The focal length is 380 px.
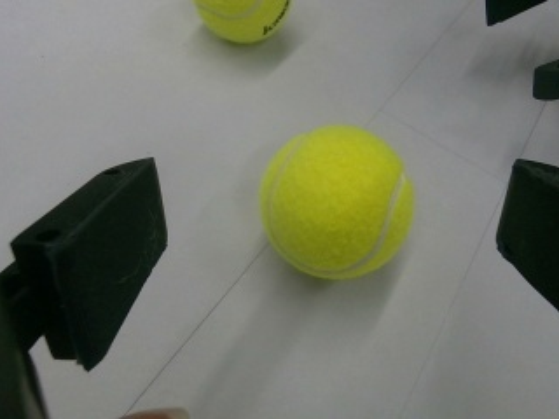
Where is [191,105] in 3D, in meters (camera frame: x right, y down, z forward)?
(-0.053, -0.063, 0.232)

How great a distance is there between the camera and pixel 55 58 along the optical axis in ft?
0.80

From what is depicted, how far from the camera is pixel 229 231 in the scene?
0.19 m

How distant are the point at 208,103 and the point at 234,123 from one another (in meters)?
0.02

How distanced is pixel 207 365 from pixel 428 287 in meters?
0.11

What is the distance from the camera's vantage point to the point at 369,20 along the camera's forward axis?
29.8 centimetres

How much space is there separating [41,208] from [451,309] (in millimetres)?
204

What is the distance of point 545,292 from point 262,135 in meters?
0.17

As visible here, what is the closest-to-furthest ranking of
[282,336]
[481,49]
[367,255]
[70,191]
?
[367,255]
[282,336]
[70,191]
[481,49]

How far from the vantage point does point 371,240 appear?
140 mm

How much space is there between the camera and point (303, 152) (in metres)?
0.14

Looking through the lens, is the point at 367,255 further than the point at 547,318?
No

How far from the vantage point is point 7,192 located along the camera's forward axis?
193 mm

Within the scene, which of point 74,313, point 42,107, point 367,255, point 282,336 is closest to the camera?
point 74,313

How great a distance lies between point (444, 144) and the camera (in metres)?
0.23

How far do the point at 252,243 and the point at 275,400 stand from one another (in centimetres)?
7.1

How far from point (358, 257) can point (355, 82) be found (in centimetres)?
15.6

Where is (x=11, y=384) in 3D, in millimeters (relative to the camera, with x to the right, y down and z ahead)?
(-31, 20, 46)

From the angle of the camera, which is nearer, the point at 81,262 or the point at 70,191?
the point at 81,262

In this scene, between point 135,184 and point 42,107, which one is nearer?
point 135,184

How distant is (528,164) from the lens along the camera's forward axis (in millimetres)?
83

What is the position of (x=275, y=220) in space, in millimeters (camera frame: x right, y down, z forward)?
(-1, 4, 150)

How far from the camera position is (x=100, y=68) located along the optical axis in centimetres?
24.3
